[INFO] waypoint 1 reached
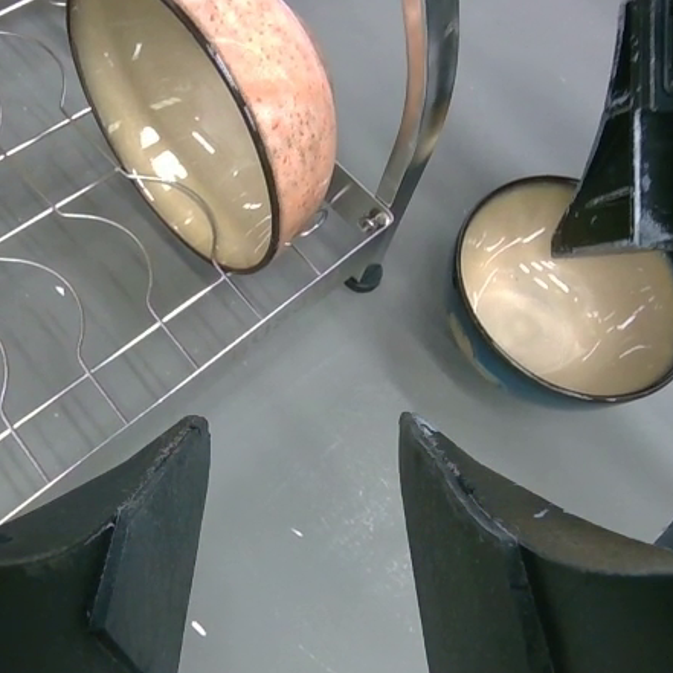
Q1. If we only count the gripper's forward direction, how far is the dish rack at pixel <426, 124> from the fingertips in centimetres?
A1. 13.8

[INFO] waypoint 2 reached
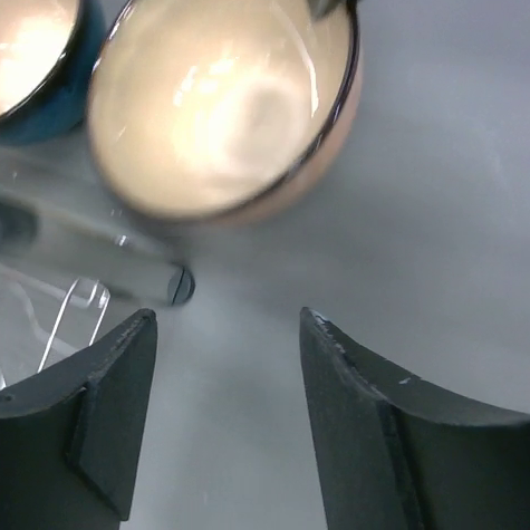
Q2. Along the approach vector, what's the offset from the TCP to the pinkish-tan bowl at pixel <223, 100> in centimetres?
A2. 13.8

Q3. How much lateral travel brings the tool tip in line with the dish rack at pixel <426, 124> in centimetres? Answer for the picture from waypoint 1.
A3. 4.8 to the right

